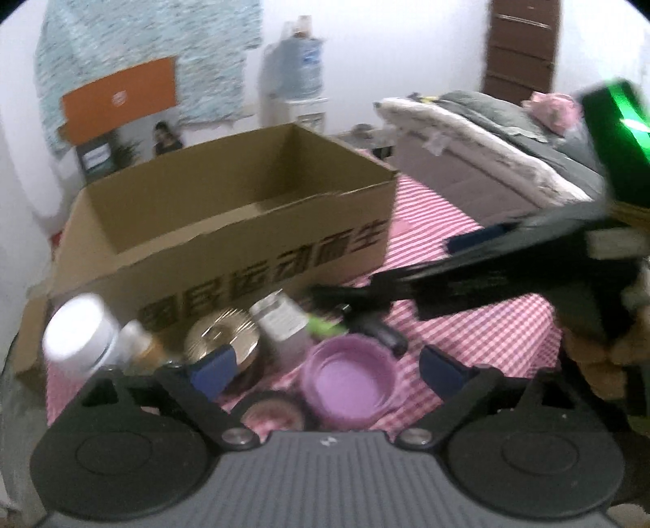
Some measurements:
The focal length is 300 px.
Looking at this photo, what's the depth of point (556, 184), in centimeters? 45.0
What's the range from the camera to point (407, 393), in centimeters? 22.5
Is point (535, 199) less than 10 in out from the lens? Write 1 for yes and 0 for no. 0
